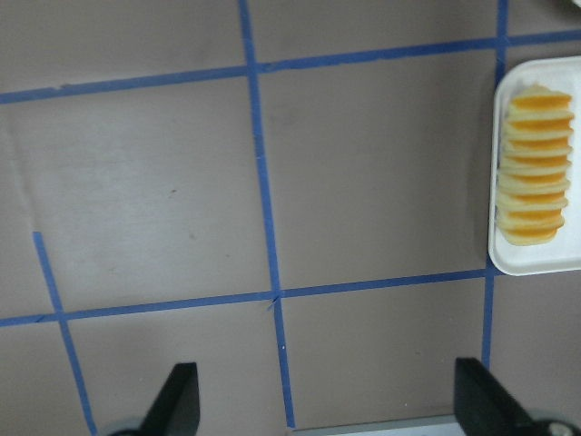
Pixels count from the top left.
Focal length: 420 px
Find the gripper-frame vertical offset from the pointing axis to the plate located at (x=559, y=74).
up: 168 millimeters
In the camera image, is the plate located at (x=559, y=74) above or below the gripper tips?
above
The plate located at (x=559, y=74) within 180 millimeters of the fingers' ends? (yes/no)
no
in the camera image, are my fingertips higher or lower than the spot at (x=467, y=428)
higher
